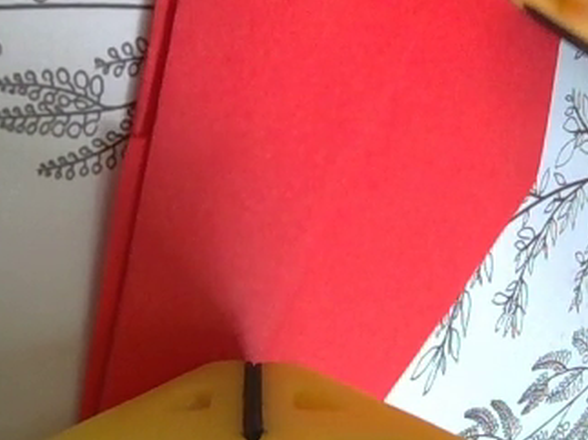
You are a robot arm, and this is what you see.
> Taking the point at x=50, y=100 as the reference, how far behind it is the point at x=354, y=157 in depth?
3.4cm
> Which is the closer of the two, the point at x=252, y=248 or the point at x=19, y=80?
the point at x=19, y=80
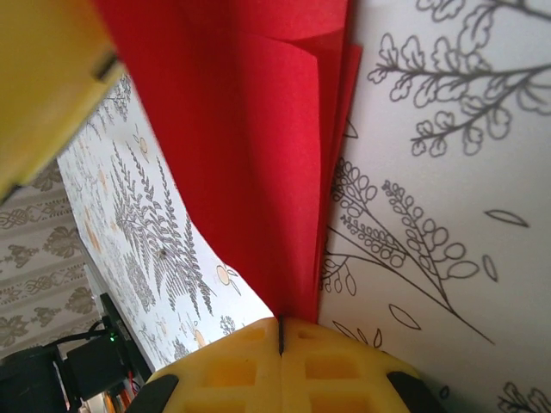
> Taking the point at x=35, y=41 as the reference, how far behind it is the point at x=190, y=280 in depth?
11.4cm
> Which is the closer of the two, the point at x=174, y=328 or the point at x=333, y=210?
the point at x=333, y=210
